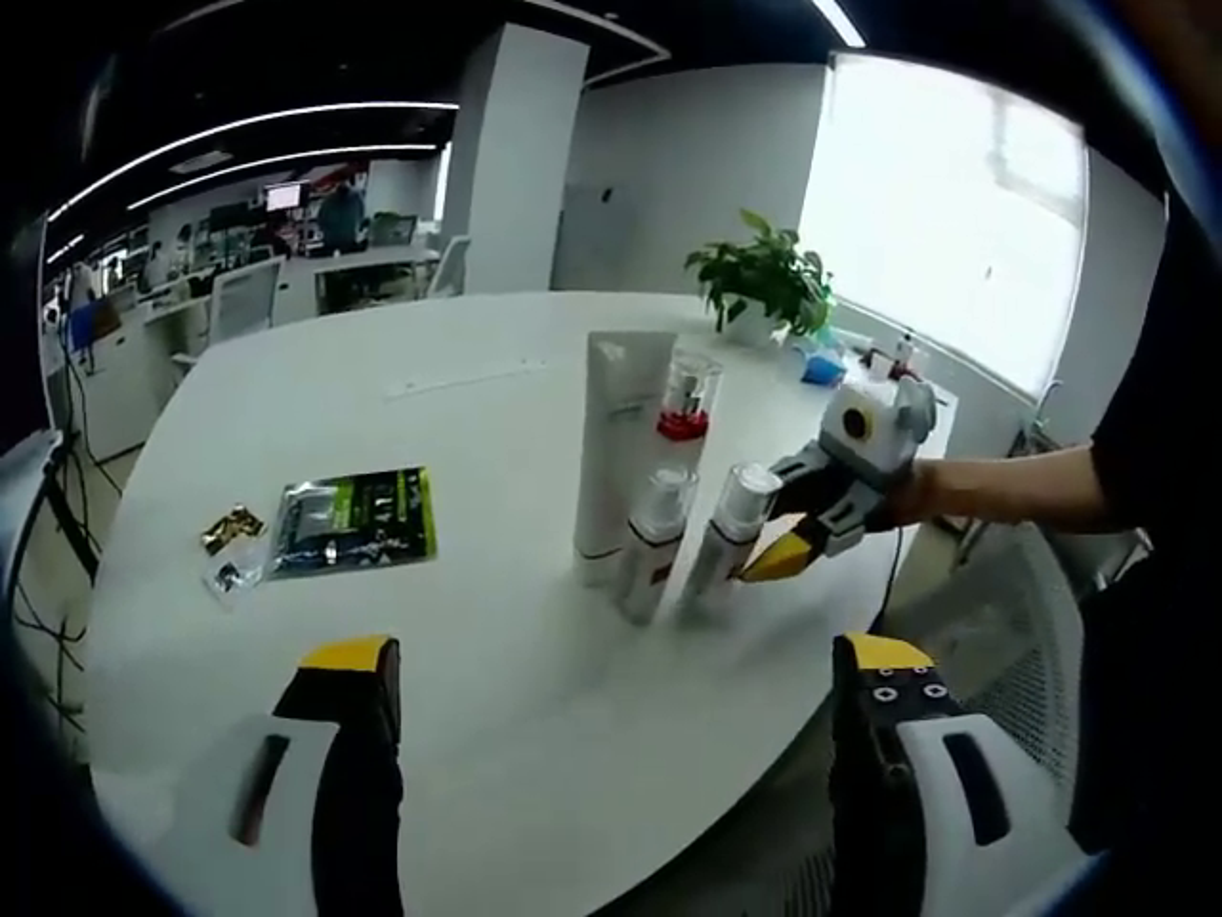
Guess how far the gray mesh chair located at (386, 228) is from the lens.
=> 2.886 metres
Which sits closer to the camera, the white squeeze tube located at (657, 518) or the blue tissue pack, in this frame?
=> the white squeeze tube
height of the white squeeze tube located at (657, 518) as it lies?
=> 0.121 metres
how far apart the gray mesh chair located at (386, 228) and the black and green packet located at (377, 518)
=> 3.925 metres
